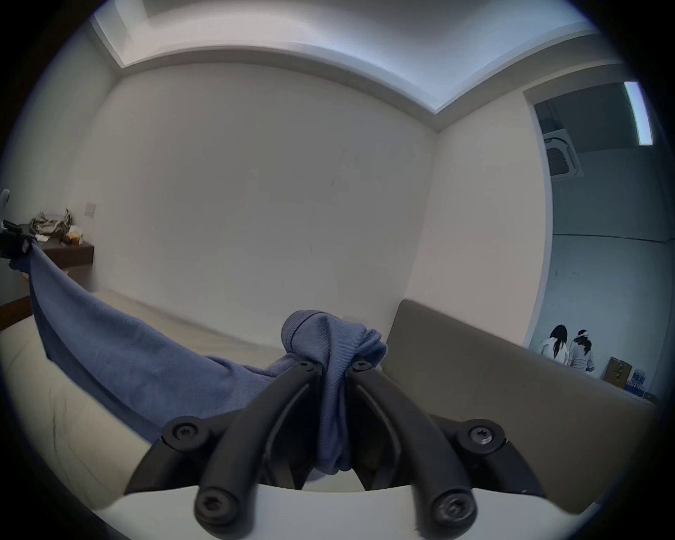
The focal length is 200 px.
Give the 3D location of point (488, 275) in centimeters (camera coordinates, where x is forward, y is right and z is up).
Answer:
(71.5, 66.5, -2.2)

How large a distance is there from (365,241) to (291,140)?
0.76 meters

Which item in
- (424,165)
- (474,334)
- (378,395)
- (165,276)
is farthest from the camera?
(424,165)

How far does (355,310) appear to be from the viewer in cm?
119.1

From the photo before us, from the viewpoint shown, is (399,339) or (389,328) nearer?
(399,339)

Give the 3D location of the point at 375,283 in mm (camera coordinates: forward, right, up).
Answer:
(1206, 233, -81)

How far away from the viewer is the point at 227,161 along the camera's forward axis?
0.92m

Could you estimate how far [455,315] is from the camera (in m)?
0.84

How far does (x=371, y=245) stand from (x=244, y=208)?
0.76 m

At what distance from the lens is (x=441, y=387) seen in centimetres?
69.8

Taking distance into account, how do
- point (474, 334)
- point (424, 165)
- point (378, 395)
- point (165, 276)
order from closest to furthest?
point (378, 395) < point (474, 334) < point (165, 276) < point (424, 165)

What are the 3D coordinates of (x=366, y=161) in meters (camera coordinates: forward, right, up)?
(1.118, 0.182, 0.678)

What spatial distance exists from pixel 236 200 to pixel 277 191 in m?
0.24

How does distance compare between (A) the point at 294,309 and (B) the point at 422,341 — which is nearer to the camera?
(B) the point at 422,341

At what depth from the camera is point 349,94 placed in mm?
1040

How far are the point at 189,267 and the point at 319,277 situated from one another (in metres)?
0.76

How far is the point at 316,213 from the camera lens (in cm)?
107.8

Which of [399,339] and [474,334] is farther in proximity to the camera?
[399,339]

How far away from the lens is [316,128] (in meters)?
1.02

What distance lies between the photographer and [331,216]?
1.10 metres

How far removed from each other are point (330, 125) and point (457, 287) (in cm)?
119.3

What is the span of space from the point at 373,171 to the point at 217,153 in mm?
960

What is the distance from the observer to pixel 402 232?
121.9cm
